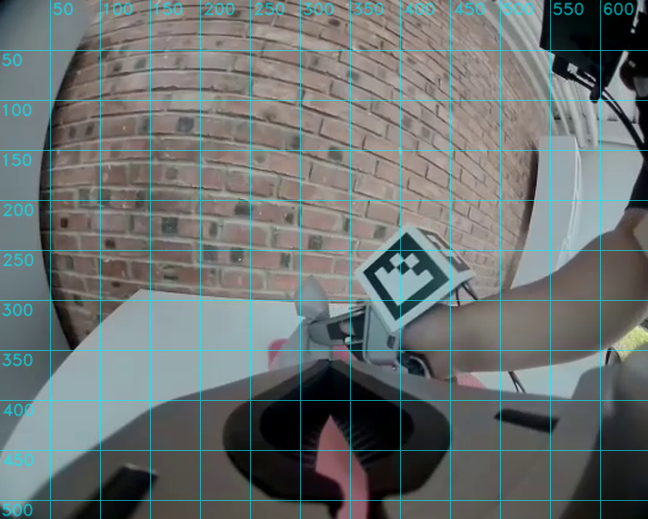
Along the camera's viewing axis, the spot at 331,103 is 16 inches out.
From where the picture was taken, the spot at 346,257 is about 21 inches away.
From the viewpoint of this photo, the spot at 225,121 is 14 inches away.
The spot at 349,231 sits 20 inches from the camera.
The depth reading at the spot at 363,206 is 20 inches.
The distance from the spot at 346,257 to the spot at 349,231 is 3 inches.
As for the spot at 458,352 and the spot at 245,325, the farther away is the spot at 245,325.
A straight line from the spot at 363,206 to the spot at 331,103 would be 11 inches long.
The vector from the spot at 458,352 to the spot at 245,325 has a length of 14 inches.
